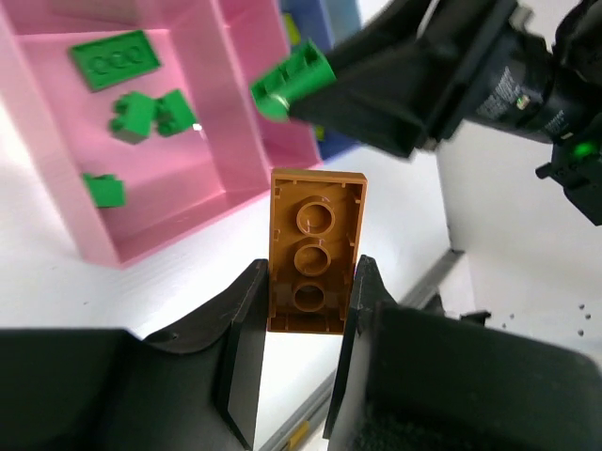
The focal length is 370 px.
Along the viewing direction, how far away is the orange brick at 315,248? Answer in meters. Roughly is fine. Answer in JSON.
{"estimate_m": 0.13}
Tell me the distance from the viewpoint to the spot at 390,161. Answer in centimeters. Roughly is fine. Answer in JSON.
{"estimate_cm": 63}
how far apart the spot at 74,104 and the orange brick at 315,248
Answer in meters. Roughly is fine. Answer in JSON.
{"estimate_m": 0.25}
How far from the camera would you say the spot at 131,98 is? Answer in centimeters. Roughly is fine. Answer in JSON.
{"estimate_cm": 28}
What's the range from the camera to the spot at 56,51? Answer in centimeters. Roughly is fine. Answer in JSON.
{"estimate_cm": 27}
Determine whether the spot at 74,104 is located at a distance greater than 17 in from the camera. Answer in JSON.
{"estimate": false}
